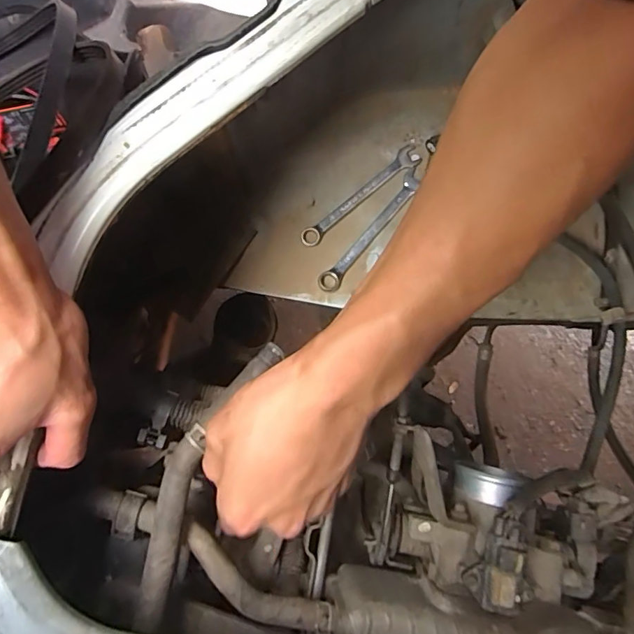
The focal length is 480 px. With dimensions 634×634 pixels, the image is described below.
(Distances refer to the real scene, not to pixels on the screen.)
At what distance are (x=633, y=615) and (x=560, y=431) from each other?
0.777m

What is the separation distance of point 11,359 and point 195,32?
60.9 cm

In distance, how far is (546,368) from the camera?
3.505ft

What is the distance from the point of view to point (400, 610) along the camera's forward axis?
333 mm

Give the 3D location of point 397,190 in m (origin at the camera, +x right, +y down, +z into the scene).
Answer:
(0.090, -0.143, 0.536)

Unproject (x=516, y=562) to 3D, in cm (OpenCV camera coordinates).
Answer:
(12.1, 14.8, 31.5)

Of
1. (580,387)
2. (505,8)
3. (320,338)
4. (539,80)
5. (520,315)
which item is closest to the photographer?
(539,80)

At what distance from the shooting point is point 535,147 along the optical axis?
0.211 metres

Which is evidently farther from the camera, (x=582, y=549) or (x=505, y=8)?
(x=505, y=8)

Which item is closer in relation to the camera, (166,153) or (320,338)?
(320,338)

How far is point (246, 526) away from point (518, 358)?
3.069 ft

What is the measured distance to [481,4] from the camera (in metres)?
0.428

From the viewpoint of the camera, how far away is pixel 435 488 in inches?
13.81

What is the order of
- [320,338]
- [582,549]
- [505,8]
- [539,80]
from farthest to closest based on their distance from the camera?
[505,8]
[582,549]
[320,338]
[539,80]

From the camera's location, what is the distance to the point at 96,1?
0.522 metres

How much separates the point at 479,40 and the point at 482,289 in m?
0.368

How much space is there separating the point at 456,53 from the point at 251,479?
46.2cm

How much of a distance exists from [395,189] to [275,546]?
372 mm

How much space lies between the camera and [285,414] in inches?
10.11

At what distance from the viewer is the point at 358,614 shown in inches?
12.97

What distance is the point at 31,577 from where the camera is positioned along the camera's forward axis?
264mm

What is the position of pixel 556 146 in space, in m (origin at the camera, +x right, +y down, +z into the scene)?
(0.104, -0.075, 0.209)

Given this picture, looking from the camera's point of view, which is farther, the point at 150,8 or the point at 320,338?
the point at 150,8
